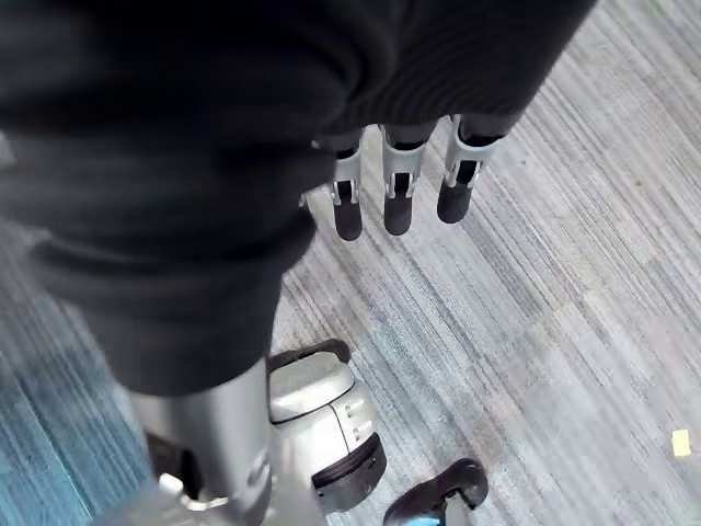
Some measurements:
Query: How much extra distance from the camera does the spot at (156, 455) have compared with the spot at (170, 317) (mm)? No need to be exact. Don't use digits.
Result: Forty-one millimetres.
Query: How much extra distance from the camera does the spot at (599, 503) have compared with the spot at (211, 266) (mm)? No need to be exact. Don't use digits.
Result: Four hundred ninety-six millimetres.
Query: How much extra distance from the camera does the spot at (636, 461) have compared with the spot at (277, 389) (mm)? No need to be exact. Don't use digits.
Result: Two hundred ninety-seven millimetres.
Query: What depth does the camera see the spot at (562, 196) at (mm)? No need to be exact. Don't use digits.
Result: Five hundred eighty-one millimetres.
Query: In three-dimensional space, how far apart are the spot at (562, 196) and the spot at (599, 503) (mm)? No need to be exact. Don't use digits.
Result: Five hundred eleven millimetres.
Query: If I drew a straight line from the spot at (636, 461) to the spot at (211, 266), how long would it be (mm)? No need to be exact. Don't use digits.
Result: Seven hundred eighty-eight millimetres.
